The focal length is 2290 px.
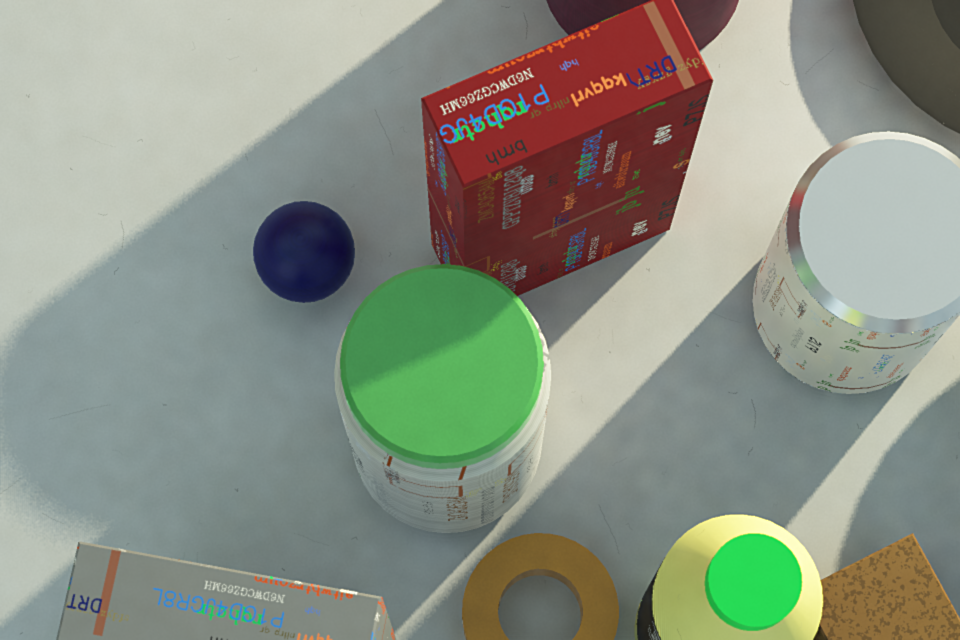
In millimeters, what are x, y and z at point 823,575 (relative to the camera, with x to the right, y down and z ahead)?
(133, 99, 884)

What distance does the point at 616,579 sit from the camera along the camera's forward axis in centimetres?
88.4

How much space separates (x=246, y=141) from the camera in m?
0.926

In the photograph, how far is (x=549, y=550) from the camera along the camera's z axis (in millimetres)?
867

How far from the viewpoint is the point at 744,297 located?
0.911 meters

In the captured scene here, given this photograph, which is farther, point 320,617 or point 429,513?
point 429,513

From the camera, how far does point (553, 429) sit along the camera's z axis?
35.35 inches

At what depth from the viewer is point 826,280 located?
0.799 metres

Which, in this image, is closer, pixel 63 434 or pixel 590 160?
pixel 590 160

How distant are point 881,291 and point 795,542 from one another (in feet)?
0.309

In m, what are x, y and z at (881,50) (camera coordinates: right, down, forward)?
(0.161, -0.108, 0.919)

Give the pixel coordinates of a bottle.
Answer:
[733, 586]

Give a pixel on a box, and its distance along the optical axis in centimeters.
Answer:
(565, 148), 74.6 centimeters

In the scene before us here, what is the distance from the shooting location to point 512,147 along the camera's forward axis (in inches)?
29.12

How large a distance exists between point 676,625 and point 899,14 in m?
0.298

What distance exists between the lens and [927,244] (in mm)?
802

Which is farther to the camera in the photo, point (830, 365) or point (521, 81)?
point (830, 365)

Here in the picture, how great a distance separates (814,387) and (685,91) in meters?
0.194

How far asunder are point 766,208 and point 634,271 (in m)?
0.060
